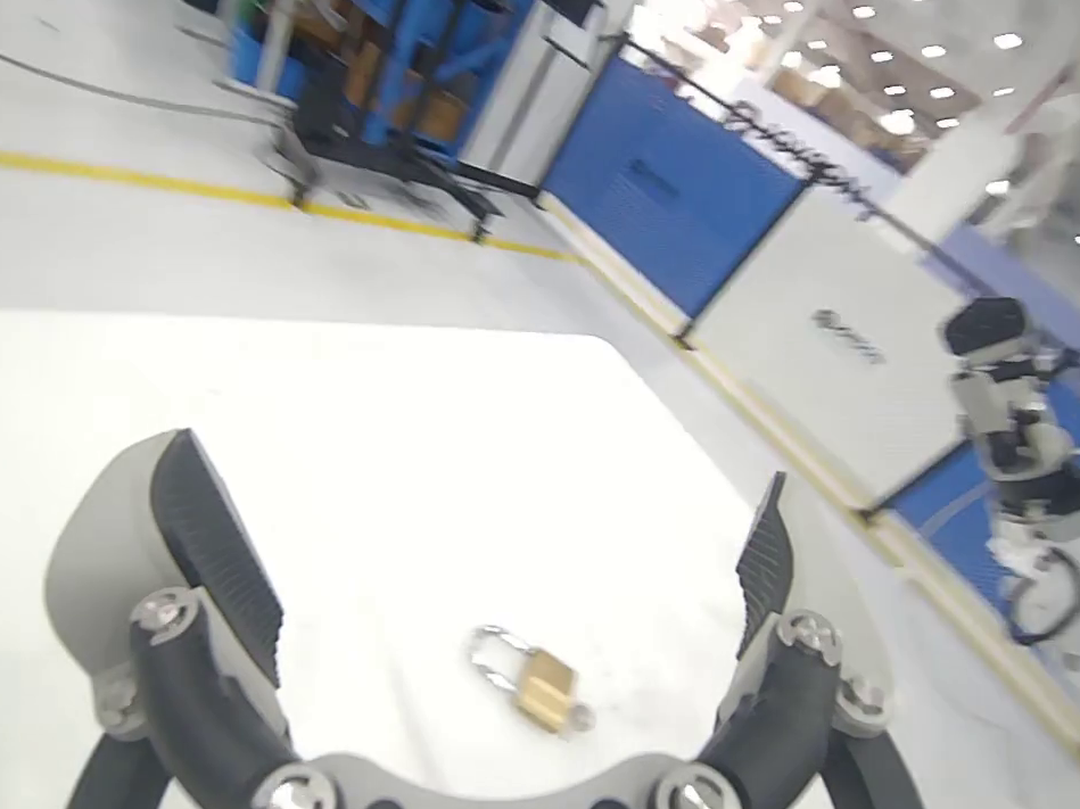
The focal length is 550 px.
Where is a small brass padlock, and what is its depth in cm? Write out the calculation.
Location: (543, 694)
Opposite edges: (471, 634), (593, 725)
Size in the image = √((593 − 471)² + (725 − 634)²) = 152 px
Actual size ≈ 10.2 cm
Distance from the camera = focal length × actual size / size in the image = 550 × 10.2 / 152 = 36.9 cm
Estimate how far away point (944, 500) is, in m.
2.69
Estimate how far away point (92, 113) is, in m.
1.73
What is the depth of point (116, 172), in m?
1.60
